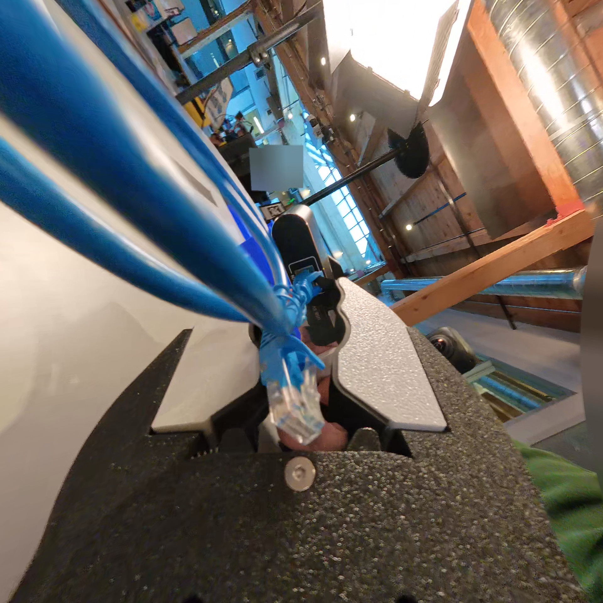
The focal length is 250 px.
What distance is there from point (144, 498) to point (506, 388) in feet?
14.702

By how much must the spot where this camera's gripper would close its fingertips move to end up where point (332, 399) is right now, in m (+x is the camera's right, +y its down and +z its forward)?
(0.010, 0.040, -0.067)

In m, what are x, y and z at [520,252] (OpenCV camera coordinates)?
(1.533, -0.345, 1.773)

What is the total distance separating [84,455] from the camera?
2.20 inches

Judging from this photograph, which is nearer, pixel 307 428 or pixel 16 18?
pixel 16 18

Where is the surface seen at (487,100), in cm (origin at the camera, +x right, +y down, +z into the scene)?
(143.7, -155.1, 195.7)

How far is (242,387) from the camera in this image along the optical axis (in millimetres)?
71

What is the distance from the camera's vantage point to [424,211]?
15.444 ft

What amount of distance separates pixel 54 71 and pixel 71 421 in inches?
5.19

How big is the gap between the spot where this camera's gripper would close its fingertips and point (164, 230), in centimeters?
11.0

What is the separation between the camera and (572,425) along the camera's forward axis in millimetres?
1831

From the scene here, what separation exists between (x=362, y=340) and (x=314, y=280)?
7.2 cm

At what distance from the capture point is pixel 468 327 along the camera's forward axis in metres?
3.978

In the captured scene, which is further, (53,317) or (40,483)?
(53,317)

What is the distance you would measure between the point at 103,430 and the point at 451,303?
210.9cm

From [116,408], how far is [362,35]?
82.5cm

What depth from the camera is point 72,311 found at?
0.133 metres

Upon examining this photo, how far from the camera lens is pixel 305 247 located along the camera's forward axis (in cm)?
17.5

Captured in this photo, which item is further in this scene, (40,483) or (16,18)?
(40,483)

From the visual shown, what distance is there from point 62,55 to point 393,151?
1.907 metres

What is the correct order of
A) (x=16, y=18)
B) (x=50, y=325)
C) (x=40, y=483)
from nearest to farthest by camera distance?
1. (x=16, y=18)
2. (x=40, y=483)
3. (x=50, y=325)

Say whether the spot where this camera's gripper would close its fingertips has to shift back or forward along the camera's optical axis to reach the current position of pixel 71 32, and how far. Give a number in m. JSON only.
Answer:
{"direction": "forward", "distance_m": 0.166}

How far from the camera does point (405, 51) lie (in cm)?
51.3

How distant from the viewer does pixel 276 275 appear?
10.5cm

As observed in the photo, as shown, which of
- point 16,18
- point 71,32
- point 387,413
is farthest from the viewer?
point 71,32

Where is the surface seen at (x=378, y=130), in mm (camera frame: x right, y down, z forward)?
(1371, -3047, 4500)

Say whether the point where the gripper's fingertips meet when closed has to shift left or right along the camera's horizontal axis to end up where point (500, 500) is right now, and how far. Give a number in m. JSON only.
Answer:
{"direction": "right", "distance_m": 0.039}
